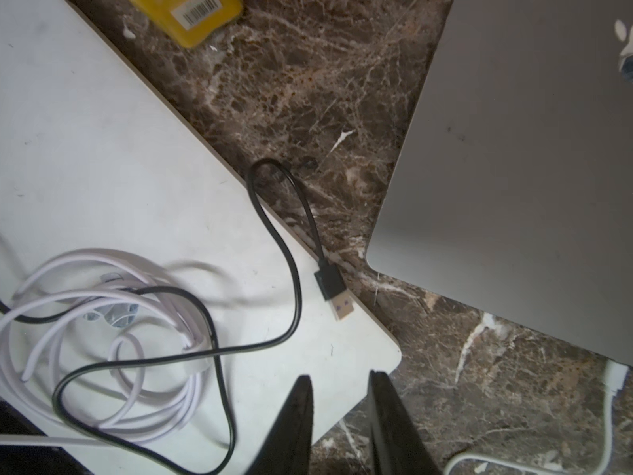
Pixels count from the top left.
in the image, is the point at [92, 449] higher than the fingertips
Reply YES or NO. NO.
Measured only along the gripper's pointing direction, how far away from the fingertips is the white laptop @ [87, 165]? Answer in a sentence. Counting only the direction the gripper points, the white laptop @ [87, 165] is ahead of the jaw tips by 8.9 centimeters.
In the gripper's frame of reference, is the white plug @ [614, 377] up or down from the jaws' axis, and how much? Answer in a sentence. The gripper's vertical error to the white plug @ [614, 377], expressed in its own frame, is 6.3 centimeters down.
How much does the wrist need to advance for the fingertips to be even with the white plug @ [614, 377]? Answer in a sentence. Counting only the direction the gripper points, the white plug @ [614, 377] is ahead of the jaw tips by 5.4 centimeters.
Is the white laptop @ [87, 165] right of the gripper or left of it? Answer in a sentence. To bring the tool in line with the white laptop @ [87, 165], nudge it left.
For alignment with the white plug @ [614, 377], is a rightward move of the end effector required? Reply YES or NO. YES
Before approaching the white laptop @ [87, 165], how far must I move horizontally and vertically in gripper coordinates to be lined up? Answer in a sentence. In the end effector's frame, pointing the fingers straight at the white laptop @ [87, 165] calls for a shift of 14.7 centimeters to the left and 5.4 centimeters up.
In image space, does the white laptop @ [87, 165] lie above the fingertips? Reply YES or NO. YES.
